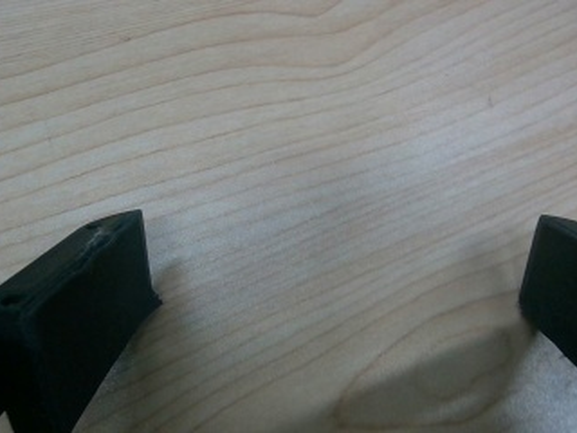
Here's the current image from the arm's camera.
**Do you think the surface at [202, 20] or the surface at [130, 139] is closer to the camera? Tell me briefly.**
Pretty sure it's the surface at [130, 139].

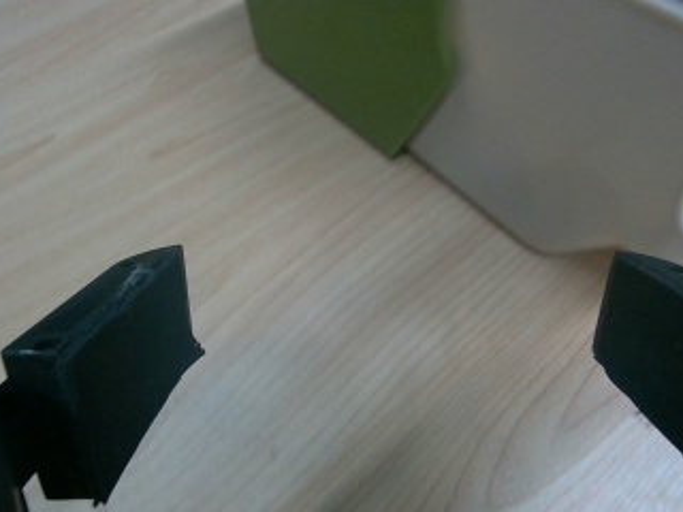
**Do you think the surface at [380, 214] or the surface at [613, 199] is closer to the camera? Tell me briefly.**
Pretty sure it's the surface at [613, 199].

